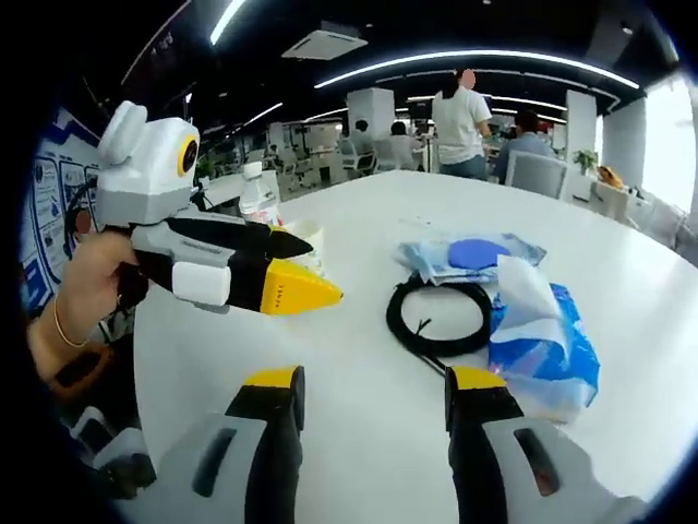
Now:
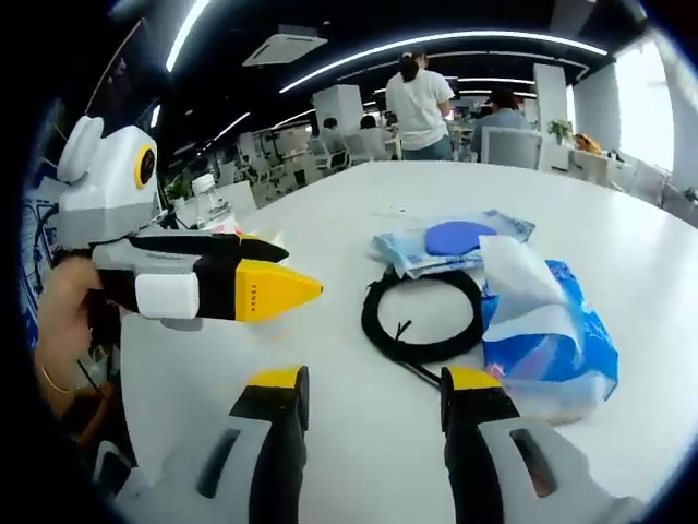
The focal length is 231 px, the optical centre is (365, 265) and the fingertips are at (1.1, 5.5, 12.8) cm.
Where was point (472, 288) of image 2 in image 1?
[484, 300]
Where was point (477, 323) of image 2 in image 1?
[486, 328]
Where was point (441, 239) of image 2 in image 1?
[462, 254]
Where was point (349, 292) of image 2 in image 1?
[374, 291]
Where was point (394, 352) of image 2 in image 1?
[414, 345]
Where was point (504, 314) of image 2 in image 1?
[510, 322]
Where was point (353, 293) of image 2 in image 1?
[379, 292]
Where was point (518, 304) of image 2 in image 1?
[522, 314]
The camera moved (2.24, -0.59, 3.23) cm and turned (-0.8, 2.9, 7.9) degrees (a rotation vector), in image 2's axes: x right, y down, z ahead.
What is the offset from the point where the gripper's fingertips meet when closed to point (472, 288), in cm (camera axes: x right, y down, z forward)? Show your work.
Same point in image 1: (484, 300)
Lens distortion: small
Corrected for the turn = (484, 300) rotated by (0.8, -2.9, -7.9) degrees = (473, 280)
Parallax in y = 280 - 288 = -8 px, too small to triangulate
Estimated depth: about 23.1 cm
Right of the camera: about 11.7 cm
Down from the camera: about 2.5 cm
From the fingertips = (right, down, depth) - fingertips = (11.7, 2.5, 23.1) - (1.1, 5.5, 12.8) = (10.6, -3.0, 10.3) cm
Between the fingers? no
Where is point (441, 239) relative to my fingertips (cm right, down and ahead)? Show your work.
Same point in image 1: (462, 254)
Lens distortion: small
Corrected for the turn = (462, 254) rotated by (0.8, -2.9, -7.9) degrees = (446, 239)
Parallax in x = 446 - 441 = 5 px, too small to triangulate
Estimated depth: about 29.8 cm
Right of the camera: about 10.2 cm
Down from the camera: about -3.5 cm
From the fingertips = (right, down, depth) - fingertips = (10.2, -3.5, 29.8) - (1.1, 5.5, 12.8) = (9.1, -9.0, 17.0) cm
Between the fingers? no
